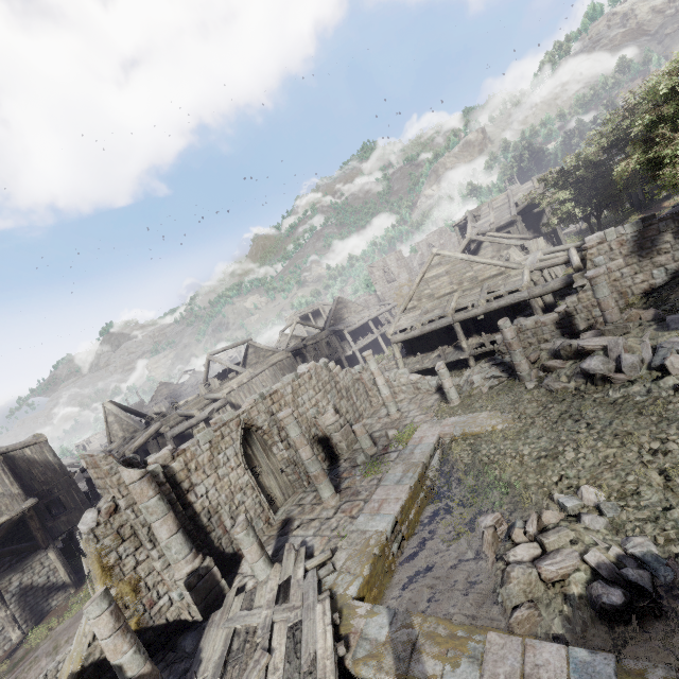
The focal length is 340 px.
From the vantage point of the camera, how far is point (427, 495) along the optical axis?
447 inches

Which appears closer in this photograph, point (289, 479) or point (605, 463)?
point (605, 463)

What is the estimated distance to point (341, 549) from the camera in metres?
9.79

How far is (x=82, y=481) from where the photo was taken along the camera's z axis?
169ft

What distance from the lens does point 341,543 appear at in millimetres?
10539

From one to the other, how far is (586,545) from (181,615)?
11.3 m

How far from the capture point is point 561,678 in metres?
5.03

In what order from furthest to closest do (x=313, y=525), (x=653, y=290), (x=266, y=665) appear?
(x=653, y=290) → (x=313, y=525) → (x=266, y=665)

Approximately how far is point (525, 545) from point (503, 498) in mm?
2243

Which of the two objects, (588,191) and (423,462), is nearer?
(423,462)

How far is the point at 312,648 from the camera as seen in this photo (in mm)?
7020

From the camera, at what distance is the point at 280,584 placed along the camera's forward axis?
9.42 m

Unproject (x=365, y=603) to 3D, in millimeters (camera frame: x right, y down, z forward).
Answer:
(598, 6067, 7812)

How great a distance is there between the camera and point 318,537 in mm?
11383

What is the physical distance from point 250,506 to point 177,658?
181 inches

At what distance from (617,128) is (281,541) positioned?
29434mm

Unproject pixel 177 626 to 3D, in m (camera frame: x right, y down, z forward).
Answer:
(-4.86, 8.62, 10.20)

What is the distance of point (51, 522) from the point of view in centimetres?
1864

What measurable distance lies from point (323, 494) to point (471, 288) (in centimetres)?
1537

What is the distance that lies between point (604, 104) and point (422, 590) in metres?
104

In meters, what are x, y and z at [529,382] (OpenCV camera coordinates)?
(7.81, 1.76, 13.92)

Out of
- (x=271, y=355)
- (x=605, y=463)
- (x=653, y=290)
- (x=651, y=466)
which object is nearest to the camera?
(x=651, y=466)
